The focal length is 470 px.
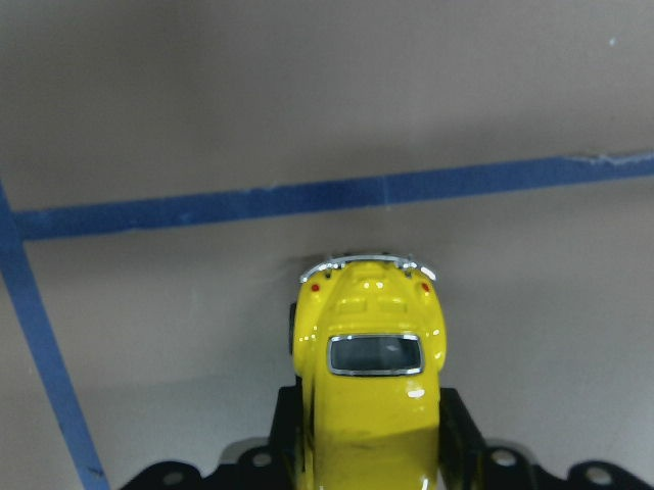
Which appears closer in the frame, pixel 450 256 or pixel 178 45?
pixel 178 45

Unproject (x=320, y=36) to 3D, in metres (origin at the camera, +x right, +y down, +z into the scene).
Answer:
(-0.003, -0.062, 0.140)

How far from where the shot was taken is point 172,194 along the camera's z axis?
0.510ft

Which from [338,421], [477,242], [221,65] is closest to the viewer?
[338,421]

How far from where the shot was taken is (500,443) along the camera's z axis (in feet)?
0.393

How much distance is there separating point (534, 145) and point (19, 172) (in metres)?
0.167

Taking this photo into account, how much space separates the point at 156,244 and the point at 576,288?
0.154 meters

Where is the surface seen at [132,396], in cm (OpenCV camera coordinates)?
(-7.7, 5.9, 18.4)

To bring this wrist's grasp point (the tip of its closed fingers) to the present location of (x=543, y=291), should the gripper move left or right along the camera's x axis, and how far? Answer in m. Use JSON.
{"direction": "right", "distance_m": 0.068}

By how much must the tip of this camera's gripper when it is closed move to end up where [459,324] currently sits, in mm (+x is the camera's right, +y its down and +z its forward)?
(37, -28, 20)

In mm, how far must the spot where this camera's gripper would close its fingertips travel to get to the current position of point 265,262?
63

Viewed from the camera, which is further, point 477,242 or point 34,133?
point 477,242

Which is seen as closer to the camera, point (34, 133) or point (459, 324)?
point (34, 133)

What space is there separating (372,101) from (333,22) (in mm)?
25

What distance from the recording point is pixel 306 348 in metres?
0.134

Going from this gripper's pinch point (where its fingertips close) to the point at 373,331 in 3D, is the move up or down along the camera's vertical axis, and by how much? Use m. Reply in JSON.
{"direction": "up", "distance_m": 0.035}

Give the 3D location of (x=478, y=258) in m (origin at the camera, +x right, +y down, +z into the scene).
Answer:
(0.053, 0.005, 0.171)

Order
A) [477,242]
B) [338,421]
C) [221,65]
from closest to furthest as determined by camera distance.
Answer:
[338,421]
[221,65]
[477,242]

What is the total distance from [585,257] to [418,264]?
69 millimetres

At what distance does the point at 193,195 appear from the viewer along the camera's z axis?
0.512ft

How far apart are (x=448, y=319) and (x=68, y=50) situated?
15.4 centimetres

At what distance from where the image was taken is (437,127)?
6.00 inches

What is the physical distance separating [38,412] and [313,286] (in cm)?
12.9

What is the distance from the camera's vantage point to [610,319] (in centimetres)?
18.4

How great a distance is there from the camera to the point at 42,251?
16.0cm

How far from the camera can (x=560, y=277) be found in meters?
0.176

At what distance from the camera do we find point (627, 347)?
18.9cm
